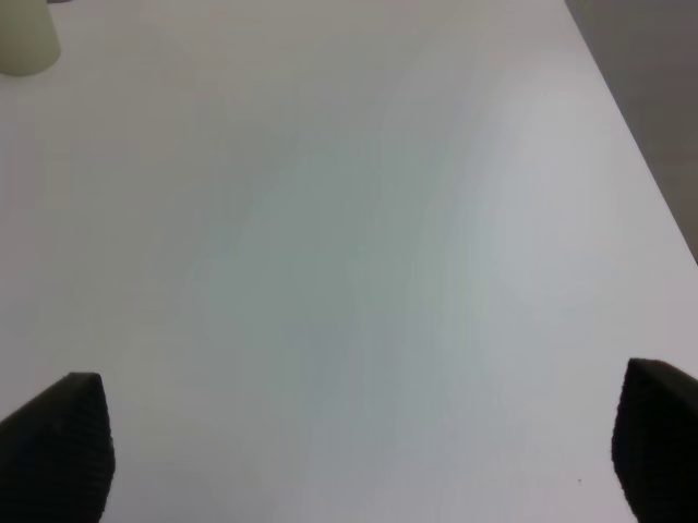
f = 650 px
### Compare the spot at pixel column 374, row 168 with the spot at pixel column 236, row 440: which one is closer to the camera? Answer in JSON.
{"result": "spot at pixel column 236, row 440"}

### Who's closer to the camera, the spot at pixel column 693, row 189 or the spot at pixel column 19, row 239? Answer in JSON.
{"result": "spot at pixel column 19, row 239"}

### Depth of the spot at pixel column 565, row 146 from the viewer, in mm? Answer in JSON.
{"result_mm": 487}

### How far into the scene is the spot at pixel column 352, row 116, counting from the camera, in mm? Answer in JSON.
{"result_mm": 503}

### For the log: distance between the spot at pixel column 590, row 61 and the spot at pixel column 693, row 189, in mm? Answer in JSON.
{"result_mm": 513}

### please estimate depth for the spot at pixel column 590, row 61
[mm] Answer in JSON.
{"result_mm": 553}

